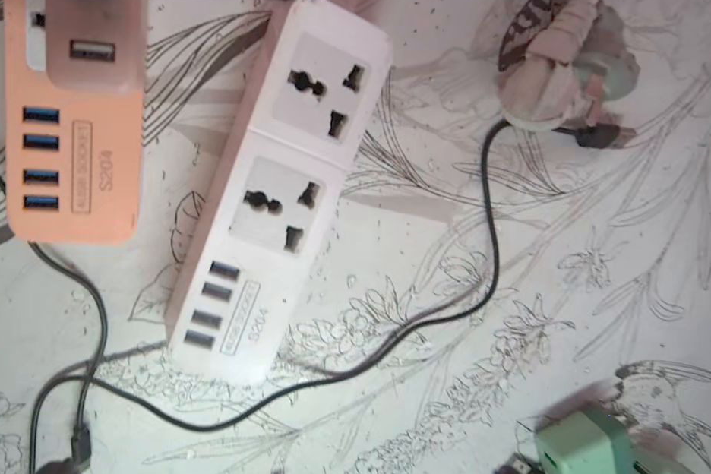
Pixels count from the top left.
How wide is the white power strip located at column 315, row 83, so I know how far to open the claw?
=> 5.4 centimeters wide.
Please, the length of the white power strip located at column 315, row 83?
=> around 15.7 centimeters
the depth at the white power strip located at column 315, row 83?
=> The depth is 21.3 centimeters.
